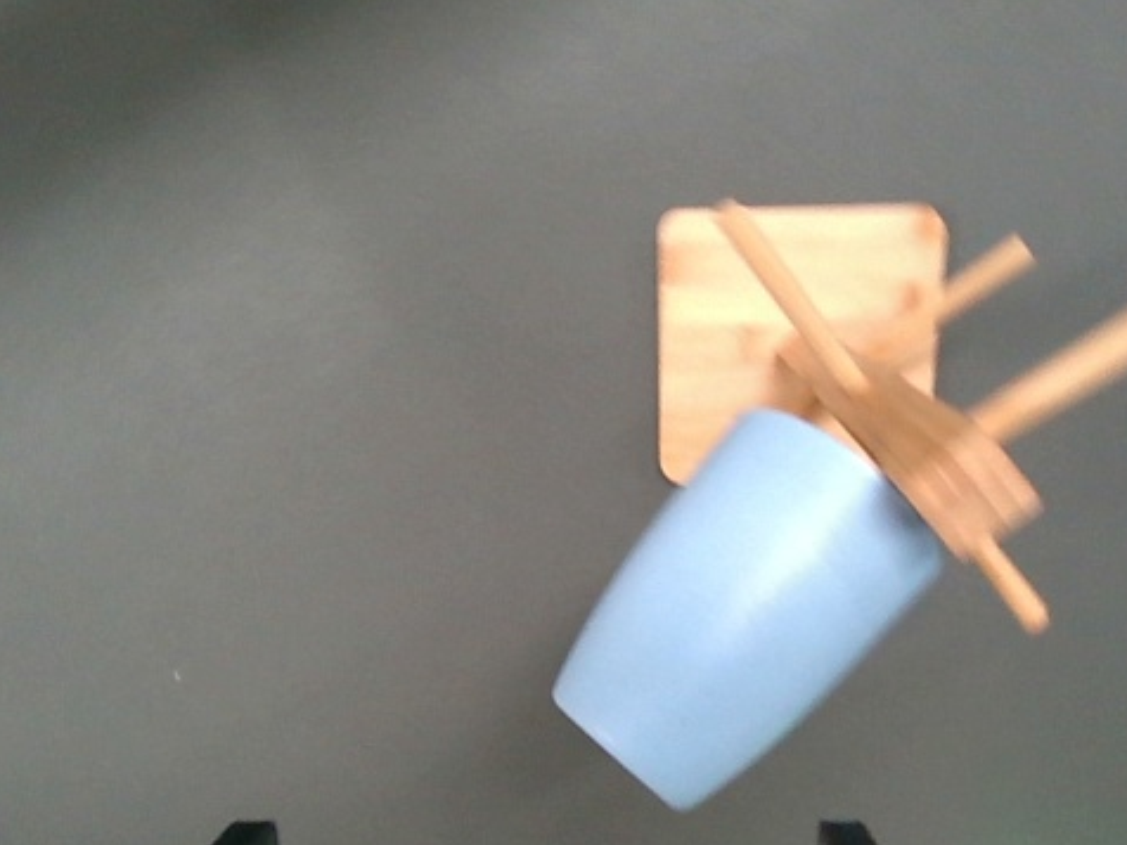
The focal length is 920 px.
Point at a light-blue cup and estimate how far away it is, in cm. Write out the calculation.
Position in the image: (787, 557)
Edges: (609, 752), (869, 463)
Span in the image = sqrt((869 - 609)^2 + (752 - 463)^2) = 389 px
Actual span ≈ 11.3 cm
Distance from the camera = focal length * actual span / span in the image = 920 * 11.3 / 389 = 26.7 cm
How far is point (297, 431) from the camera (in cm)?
59.1
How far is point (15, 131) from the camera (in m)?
0.556
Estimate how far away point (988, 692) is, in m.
0.595
